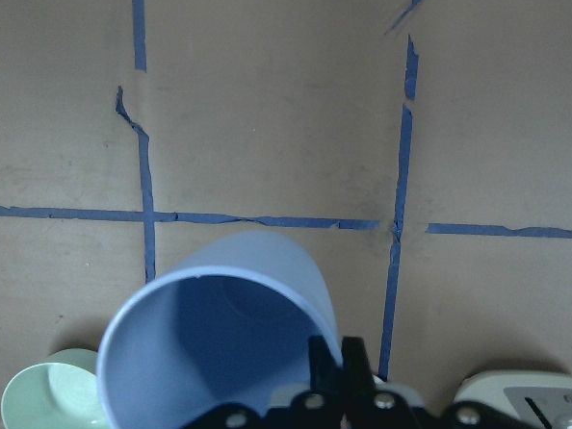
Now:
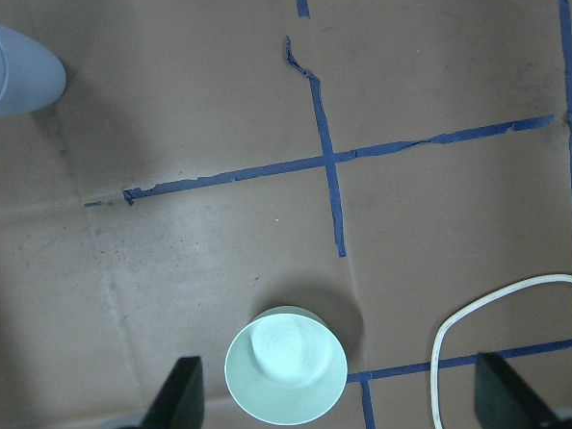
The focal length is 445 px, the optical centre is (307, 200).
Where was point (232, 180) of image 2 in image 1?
[47, 216]
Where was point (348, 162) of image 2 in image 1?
[167, 223]
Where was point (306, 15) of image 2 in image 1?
[143, 69]
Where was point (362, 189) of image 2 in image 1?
[179, 253]
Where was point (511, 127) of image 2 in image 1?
[336, 224]
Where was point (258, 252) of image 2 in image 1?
[65, 292]
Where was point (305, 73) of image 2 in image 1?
[134, 127]
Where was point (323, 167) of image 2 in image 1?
[141, 223]
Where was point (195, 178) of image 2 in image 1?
[7, 206]
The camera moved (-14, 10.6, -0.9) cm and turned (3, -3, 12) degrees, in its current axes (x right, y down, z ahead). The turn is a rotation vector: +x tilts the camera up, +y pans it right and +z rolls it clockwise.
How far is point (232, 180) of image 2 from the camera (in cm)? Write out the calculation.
Same point in image 1: (47, 216)
Lens distortion: small
Without the rotation = (47, 216) rotated by (-3, 3, -12) degrees = (87, 289)
Shift in x = 87 - 232 = -145 px
Pixels from centre = 87 - 307 = -220 px
Depth = (focal length * move right - pixels from centre * move ahead) / shift = (445 * (-14) - (-220) * (-0.9)) / (-145) = (-6230 - 198) / (-145) = -6428 / (-145) = 44.3 cm
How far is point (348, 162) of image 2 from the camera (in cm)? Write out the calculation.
Same point in image 1: (167, 223)
Lens distortion: small
Without the rotation = (167, 223) rotated by (-3, 3, -12) degrees = (201, 272)
Shift in x = 201 - 348 = -147 px
Pixels from centre = 201 - 307 = -106 px
Depth = (focal length * move right - pixels from centre * move ahead) / shift = (445 * (-14) - (-106) * (-0.9)) / (-147) = (-6230 - 95.4) / (-147) = -6325.4 / (-147) = 43.0 cm
